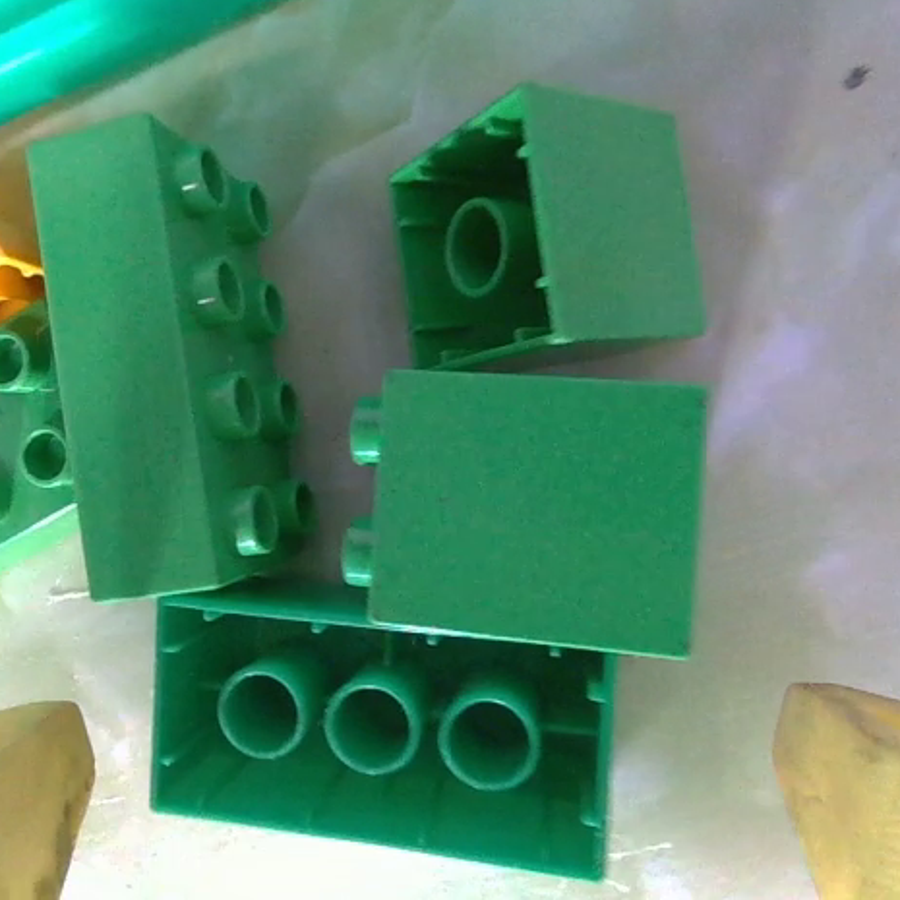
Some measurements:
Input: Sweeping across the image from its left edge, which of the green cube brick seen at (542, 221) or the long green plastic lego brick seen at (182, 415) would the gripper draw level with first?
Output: the long green plastic lego brick
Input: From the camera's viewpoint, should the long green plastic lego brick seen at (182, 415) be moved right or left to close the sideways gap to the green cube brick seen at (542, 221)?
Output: right
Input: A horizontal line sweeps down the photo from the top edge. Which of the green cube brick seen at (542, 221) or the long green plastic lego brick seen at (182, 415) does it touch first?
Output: the green cube brick
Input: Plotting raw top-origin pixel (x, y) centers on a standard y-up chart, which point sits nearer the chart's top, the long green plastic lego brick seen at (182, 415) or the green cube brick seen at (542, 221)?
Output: the long green plastic lego brick
